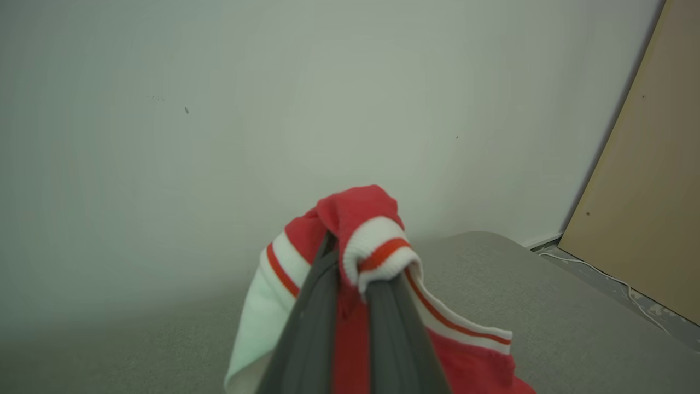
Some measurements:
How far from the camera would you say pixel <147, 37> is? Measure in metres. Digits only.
0.33
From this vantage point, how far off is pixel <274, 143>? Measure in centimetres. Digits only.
46
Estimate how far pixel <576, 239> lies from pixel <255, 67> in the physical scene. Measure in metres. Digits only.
1.43
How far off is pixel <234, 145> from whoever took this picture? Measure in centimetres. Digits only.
43
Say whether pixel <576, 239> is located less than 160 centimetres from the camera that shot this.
yes
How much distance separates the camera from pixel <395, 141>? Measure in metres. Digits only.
0.58
